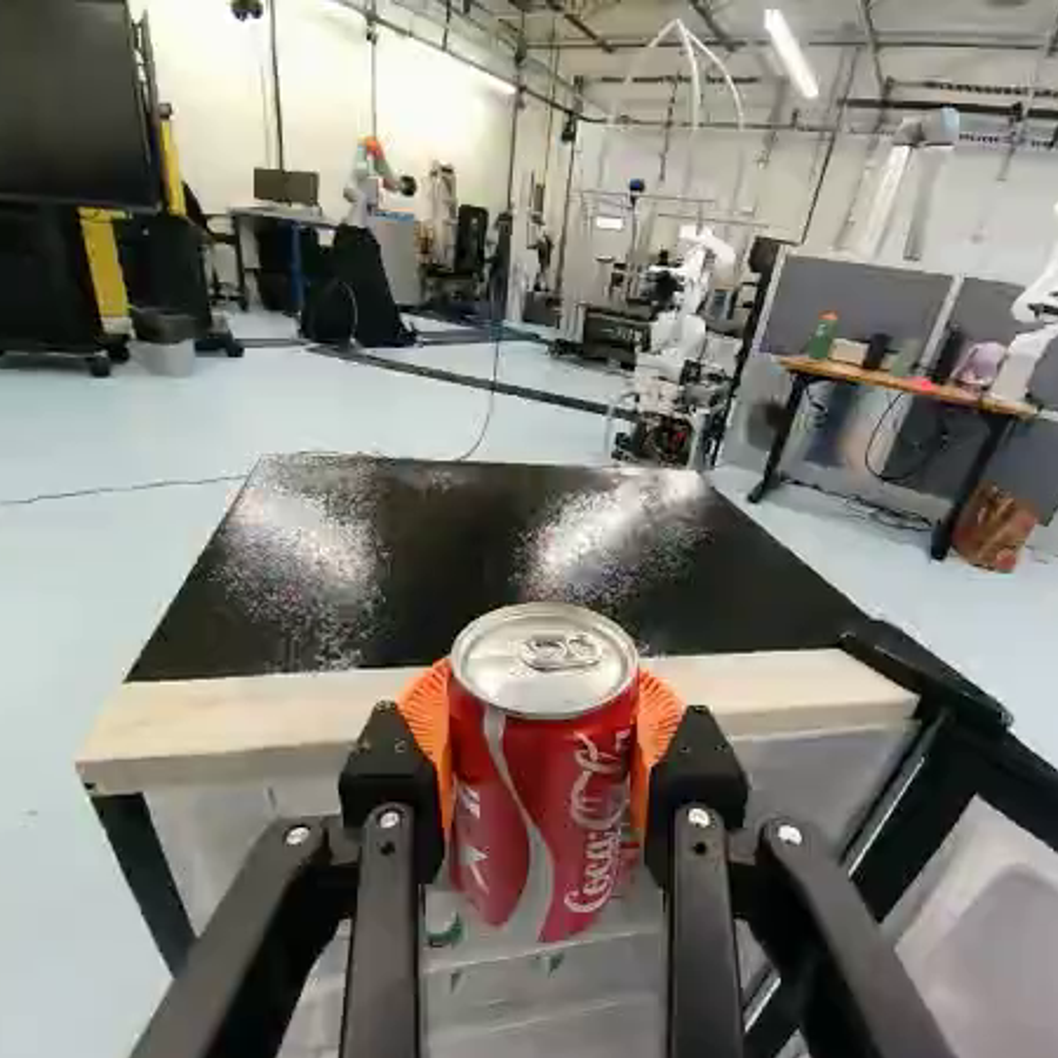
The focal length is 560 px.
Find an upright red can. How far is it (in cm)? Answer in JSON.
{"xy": [541, 786], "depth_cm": 15.4}
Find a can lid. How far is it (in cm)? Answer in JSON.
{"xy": [546, 657], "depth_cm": 16.2}
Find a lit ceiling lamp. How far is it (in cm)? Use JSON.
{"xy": [784, 45], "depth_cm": 532.4}
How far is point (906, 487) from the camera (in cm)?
305.4
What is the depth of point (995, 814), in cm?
31.0
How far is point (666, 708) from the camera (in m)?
0.17
